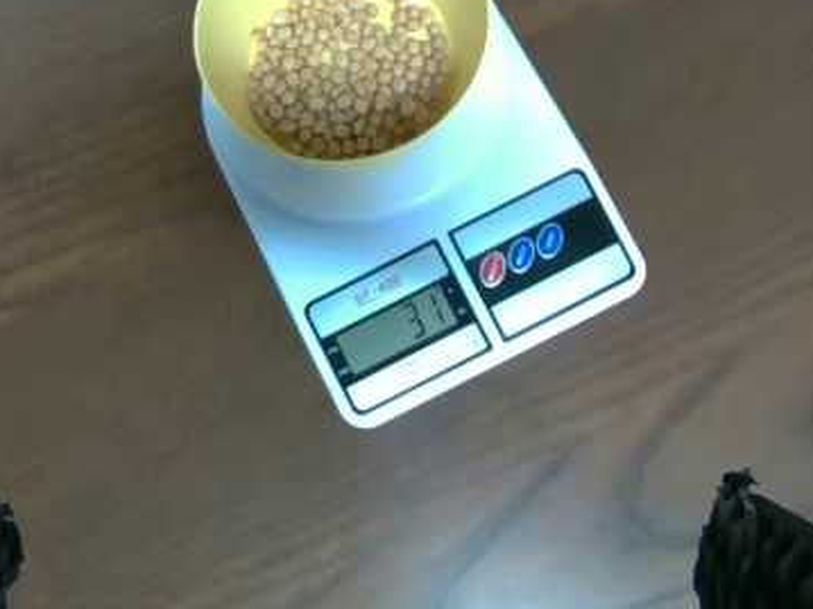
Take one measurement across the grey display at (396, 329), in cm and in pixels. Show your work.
Real span ≈ 5.1 cm
Endpoints: (346, 355), (449, 303)
Span in pixels = √((449 − 346)² + (355 − 303)²) = 115 px
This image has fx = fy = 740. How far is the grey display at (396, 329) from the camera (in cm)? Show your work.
Depth = focal length × real span ÷ span in pixels = 740 × 5.1 ÷ 115 = 32.8 cm
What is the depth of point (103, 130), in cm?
38.0
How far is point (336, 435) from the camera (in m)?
0.34
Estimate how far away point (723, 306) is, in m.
0.34
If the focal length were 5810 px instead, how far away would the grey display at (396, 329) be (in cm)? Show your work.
Depth = focal length × real span ÷ span in pixels = 5810 × 5.1 ÷ 115 = 257.7 cm
